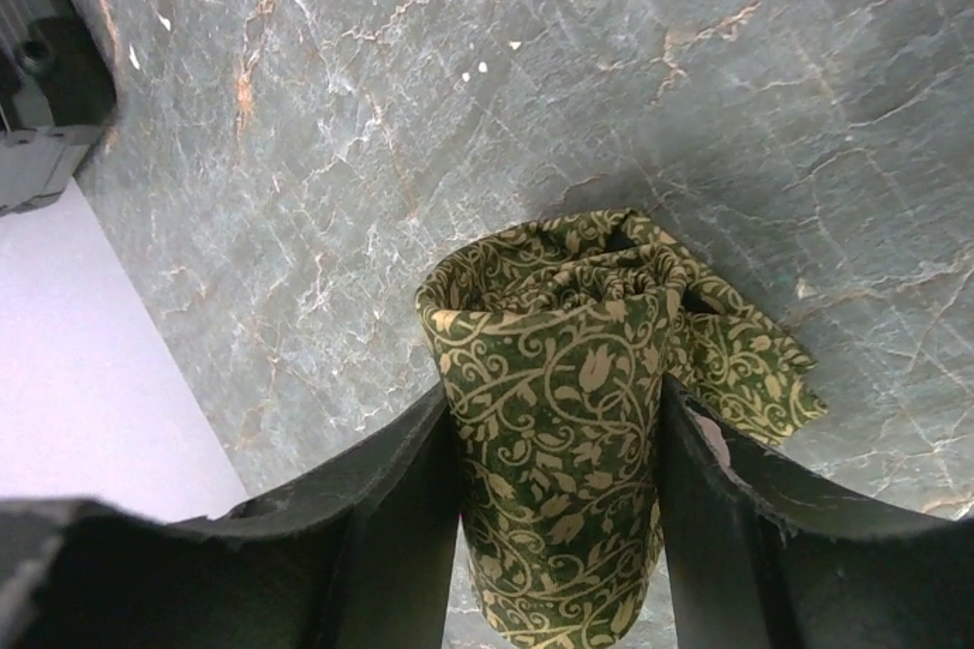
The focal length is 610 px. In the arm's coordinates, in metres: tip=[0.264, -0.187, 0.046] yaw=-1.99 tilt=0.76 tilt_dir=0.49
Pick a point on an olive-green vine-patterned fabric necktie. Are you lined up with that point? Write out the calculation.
Olive-green vine-patterned fabric necktie: at (596, 267)
Spot straight below the gripper: (633, 333)
Offset right in the picture ≈ 0.000 m
Offset up in the picture ≈ 0.026 m
Picture right, in the arm's axes = (cos(yaw), sin(yaw)) = (cos(-1.99), sin(-1.99)) = (-0.407, -0.913)
Picture up, in the arm's axes = (-sin(yaw), cos(yaw)) = (0.913, -0.407)
Move = offset right · picture right + offset up · picture up = 0.000 · (-0.407, -0.913) + 0.026 · (0.913, -0.407) = (0.024, -0.011) m
Goal = tip + move = (0.264, -0.187) + (0.024, -0.011) = (0.288, -0.198) m
Length of the move = √(0.024² + (-0.011)²) = 0.026 m
Lined up (within 0.02 m)? 0.026 ≥ 0.02, so no
